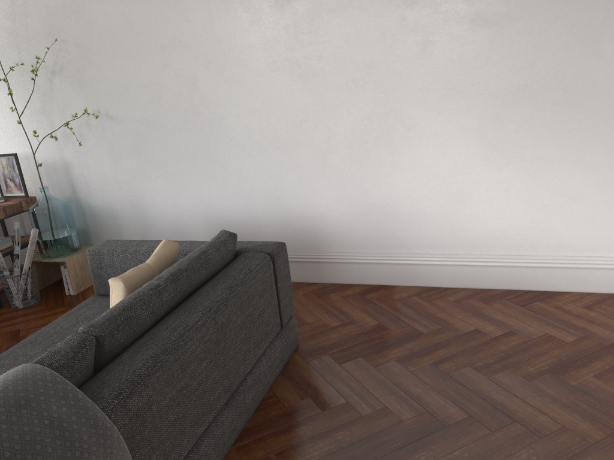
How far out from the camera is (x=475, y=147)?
132 inches

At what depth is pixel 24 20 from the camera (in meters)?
4.07

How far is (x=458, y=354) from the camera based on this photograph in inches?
113

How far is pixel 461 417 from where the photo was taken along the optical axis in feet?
7.80

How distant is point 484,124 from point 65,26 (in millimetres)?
3114

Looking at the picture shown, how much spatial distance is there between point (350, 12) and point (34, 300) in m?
3.22

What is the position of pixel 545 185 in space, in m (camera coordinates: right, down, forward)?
(1.47, -0.35, 3.29)

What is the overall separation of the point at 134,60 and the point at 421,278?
261 cm

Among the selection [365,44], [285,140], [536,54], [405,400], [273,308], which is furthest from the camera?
[285,140]

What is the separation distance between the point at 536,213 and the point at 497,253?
0.36m

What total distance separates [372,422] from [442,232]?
160 cm

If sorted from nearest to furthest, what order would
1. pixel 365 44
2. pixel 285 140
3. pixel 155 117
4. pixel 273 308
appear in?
pixel 273 308
pixel 365 44
pixel 285 140
pixel 155 117

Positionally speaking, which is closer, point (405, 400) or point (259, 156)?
point (405, 400)

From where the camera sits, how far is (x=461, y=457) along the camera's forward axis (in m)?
2.14

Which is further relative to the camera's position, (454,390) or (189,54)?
(189,54)

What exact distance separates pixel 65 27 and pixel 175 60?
0.95 m

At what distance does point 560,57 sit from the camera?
3032 mm

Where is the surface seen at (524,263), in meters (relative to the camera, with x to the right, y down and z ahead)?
(1.42, 0.14, 3.47)

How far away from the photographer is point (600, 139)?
122 inches

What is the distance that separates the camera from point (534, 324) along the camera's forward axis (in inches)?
121

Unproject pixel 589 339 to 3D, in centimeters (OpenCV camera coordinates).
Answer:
(152, 53, 286)

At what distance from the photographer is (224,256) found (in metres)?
2.64

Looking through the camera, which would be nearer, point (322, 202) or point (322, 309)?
point (322, 309)
